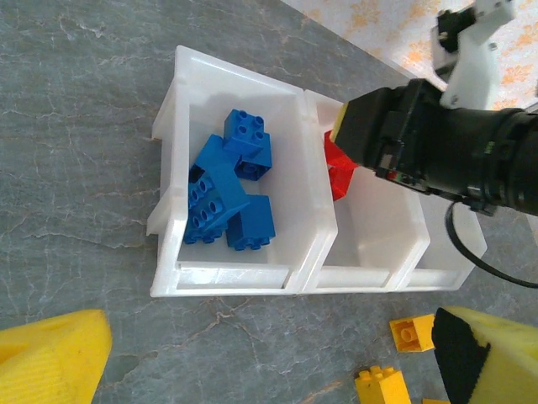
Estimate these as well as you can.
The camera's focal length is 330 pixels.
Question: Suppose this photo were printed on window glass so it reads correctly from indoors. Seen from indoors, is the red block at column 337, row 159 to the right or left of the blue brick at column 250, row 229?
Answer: Right

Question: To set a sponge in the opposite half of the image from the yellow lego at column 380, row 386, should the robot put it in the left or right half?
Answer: Left

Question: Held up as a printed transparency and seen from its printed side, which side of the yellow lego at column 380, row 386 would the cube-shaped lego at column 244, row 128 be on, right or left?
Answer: Left

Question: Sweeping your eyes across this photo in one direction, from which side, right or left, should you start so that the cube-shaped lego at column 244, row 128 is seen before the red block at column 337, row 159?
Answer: Left

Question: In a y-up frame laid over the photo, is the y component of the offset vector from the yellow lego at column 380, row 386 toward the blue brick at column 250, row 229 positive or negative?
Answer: Positive

